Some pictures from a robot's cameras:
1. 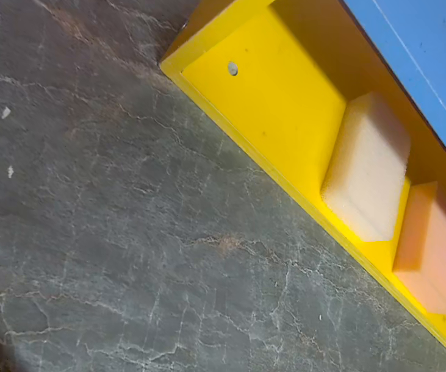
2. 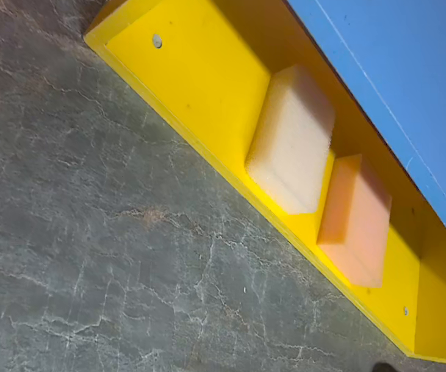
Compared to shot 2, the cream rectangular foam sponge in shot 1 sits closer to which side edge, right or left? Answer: Right.
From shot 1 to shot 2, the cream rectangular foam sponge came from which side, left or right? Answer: Right.
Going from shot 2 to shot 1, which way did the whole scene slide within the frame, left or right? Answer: Right.
